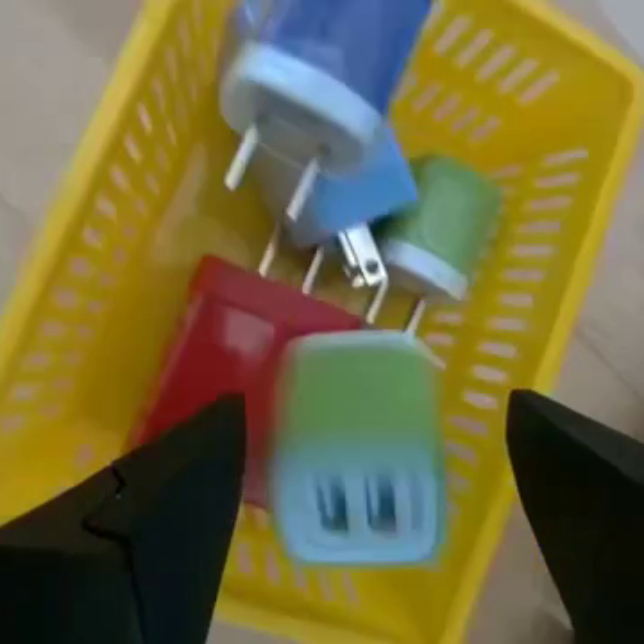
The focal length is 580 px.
### Right or left: which direction should I push the yellow tray located at (555, 108) to widen its gap from the photo's centre line?
right

### Rotating the image by a half turn, which half holds the yellow tray located at (555, 108), left or right?
left

